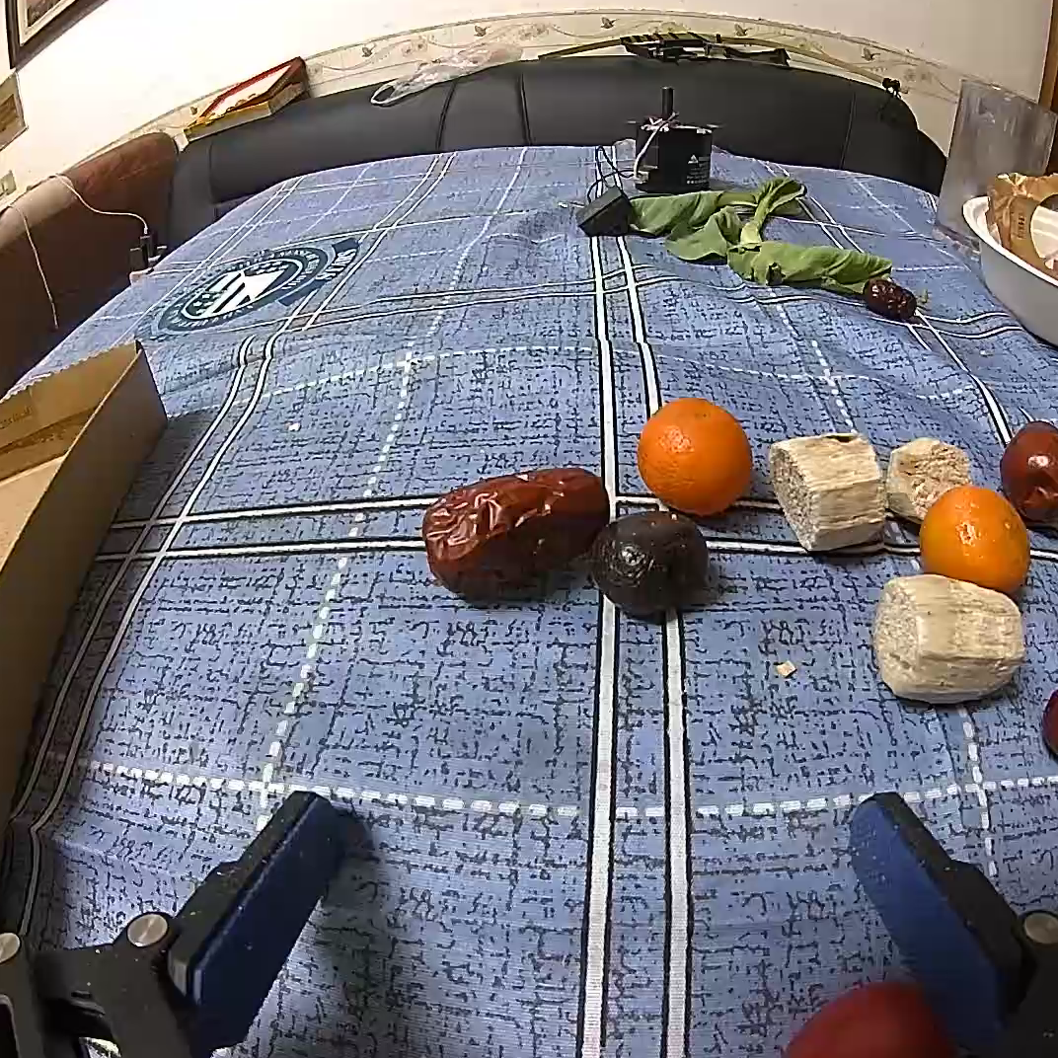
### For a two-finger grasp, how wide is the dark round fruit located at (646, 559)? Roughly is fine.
Roughly 26 millimetres.

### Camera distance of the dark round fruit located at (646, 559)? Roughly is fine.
Roughly 133 millimetres.

